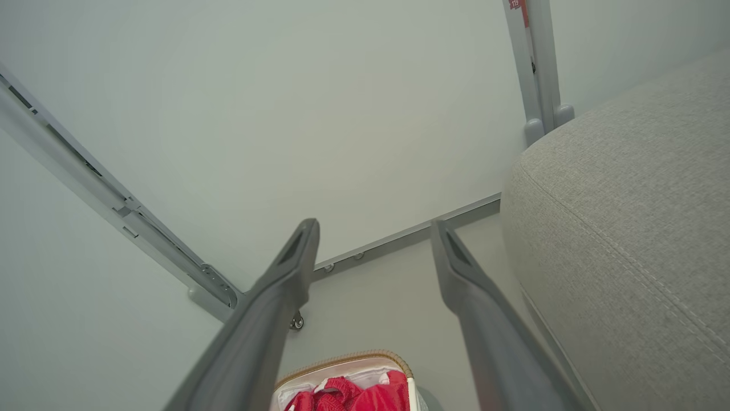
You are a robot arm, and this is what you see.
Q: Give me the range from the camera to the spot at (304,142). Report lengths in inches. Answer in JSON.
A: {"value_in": 25.3}
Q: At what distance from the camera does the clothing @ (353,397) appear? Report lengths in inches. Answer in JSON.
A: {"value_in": 18.0}
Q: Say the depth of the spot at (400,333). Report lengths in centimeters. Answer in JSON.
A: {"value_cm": 62.9}
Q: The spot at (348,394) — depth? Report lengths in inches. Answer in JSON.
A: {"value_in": 17.9}
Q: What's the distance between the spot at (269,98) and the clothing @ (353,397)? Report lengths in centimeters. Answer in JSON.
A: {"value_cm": 58.8}
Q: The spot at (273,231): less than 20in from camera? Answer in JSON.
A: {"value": false}
